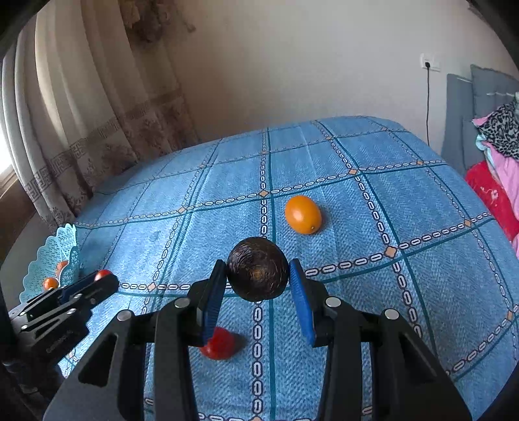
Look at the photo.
Which side of the red cherry tomato located at x=220, y=347 is the inner side, facing the small orange fruit located at x=303, y=217, in the image, left or right?
Right.
Measuring horizontal pixel position from the image's left edge, is the red cherry tomato located at x=220, y=347 farther from that edge than the small orange fruit located at x=303, y=217?
No.
Trimming one side off the image so that the blue checked cloth located at x=406, y=239 stays in, which side goes, the right or left?
Left.
